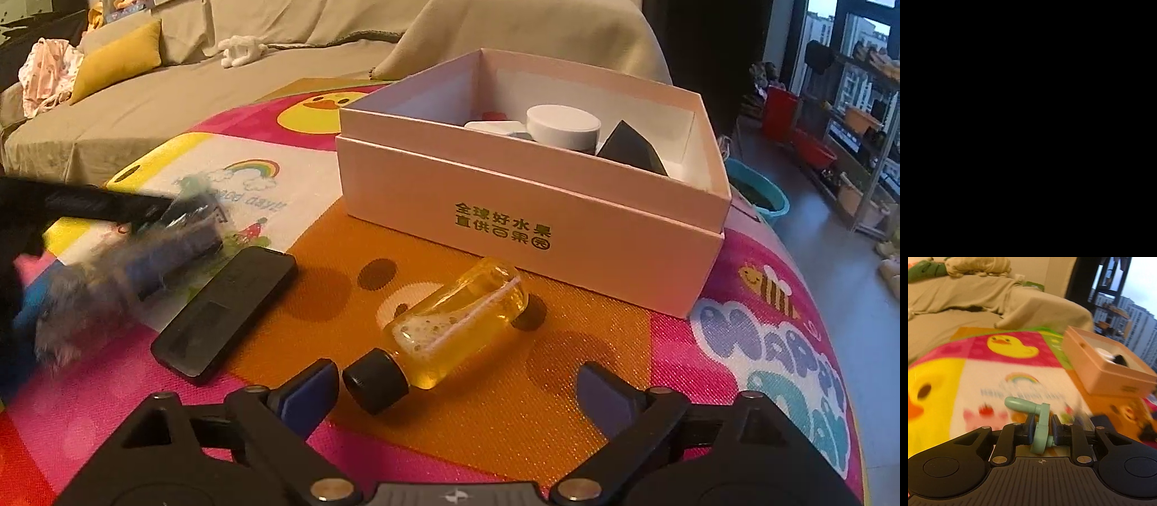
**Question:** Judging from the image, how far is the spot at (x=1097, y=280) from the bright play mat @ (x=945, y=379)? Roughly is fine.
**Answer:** 3.50 meters

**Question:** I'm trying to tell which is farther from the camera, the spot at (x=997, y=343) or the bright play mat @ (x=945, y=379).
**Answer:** the spot at (x=997, y=343)

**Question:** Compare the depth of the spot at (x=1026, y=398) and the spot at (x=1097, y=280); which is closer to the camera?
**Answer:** the spot at (x=1026, y=398)

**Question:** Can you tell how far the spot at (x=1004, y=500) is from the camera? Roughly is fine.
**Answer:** 0.04 meters

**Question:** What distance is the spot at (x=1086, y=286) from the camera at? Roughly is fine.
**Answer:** 0.85 meters

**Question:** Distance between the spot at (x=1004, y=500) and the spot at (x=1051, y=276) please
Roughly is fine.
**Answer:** 1.11 meters

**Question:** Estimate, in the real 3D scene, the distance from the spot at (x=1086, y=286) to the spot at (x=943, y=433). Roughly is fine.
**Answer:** 1.16 meters

